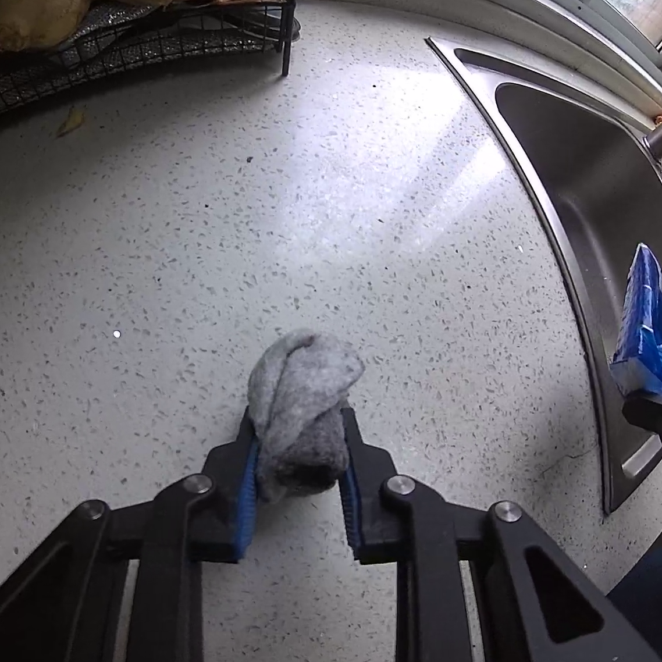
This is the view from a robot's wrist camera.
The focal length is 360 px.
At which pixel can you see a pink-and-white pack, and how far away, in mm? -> I can't see the pink-and-white pack here.
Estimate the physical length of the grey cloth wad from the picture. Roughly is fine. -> 50 millimeters
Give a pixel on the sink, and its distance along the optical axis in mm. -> column 576, row 165, 397 millimeters
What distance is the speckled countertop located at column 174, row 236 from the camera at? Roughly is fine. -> 158 millimeters
